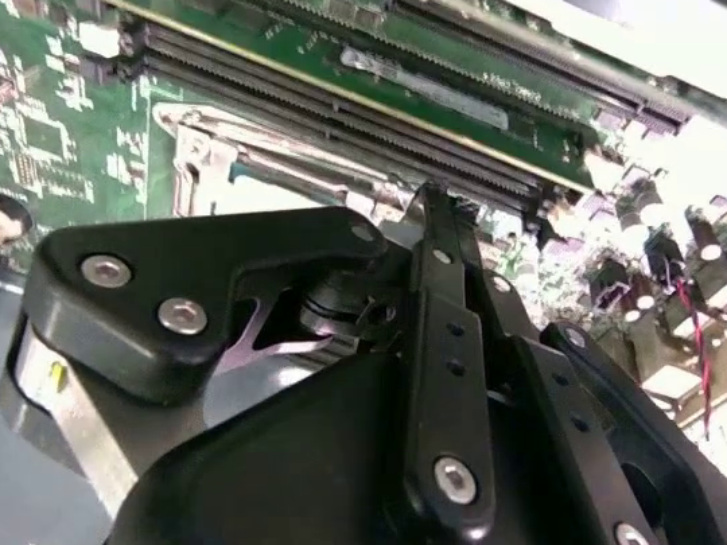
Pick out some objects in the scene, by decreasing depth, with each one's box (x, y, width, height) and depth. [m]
- black capacitor: [618, 289, 23, 34], 0.194 m
- black capacitor: [630, 272, 26, 39], 0.189 m
- black capacitor: [590, 258, 40, 53], 0.189 m
- black capacitor: [644, 233, 40, 59], 0.174 m
- black capacitor: [687, 214, 36, 47], 0.169 m
- black memory slot: [143, 51, 393, 163], 0.169 m
- black capacitor: [634, 182, 32, 45], 0.167 m
- black memory slot: [147, 24, 392, 171], 0.158 m

